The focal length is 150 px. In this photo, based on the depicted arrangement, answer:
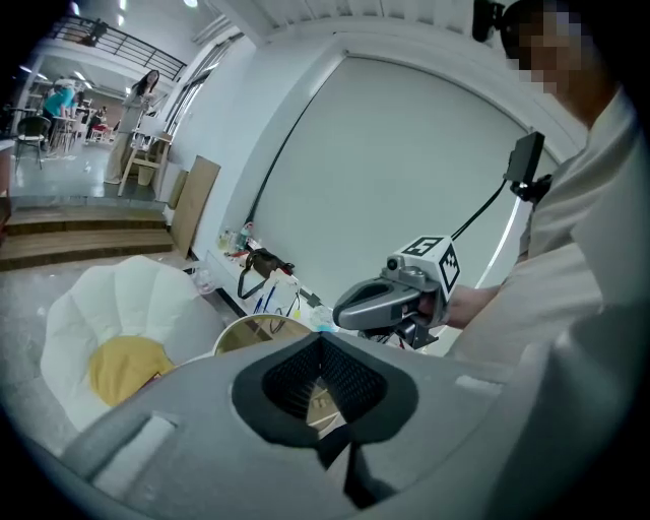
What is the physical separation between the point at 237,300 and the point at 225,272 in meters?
0.243

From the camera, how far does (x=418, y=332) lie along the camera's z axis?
0.185m

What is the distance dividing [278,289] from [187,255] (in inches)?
46.39

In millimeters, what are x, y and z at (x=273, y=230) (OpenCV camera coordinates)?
(-419, -242, 1227)

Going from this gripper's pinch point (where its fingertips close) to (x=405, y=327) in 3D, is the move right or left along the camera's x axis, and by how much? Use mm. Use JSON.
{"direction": "right", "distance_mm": 107}

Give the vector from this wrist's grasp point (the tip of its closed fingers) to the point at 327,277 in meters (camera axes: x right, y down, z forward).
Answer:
(0.017, 0.081, 0.976)

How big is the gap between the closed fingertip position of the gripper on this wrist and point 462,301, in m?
0.218

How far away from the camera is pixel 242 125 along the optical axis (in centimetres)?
98.6

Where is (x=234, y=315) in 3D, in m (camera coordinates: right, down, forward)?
(-0.747, 0.469, 1.125)

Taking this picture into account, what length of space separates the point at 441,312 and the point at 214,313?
2.791ft

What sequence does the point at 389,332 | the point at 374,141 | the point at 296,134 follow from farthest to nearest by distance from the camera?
the point at 296,134, the point at 374,141, the point at 389,332

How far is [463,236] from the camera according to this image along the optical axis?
0.739 m

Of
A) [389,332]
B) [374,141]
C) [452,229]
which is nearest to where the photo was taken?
[389,332]

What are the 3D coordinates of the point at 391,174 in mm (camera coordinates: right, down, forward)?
(443, -558, 881)

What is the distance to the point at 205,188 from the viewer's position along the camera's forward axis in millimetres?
1153

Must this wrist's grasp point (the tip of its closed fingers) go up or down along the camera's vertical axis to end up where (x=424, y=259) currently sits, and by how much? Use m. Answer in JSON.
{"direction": "up", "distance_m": 0.053}

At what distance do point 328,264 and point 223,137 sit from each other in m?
1.546

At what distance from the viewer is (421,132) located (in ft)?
2.538

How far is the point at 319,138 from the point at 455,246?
4.089ft

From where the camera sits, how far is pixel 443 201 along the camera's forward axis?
2.538ft

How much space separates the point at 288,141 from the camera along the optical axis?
1124 mm

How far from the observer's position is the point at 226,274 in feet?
3.686

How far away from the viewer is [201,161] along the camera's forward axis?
46.61 inches

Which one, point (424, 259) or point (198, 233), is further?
point (198, 233)

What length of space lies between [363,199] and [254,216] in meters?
0.955

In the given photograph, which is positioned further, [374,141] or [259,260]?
[259,260]
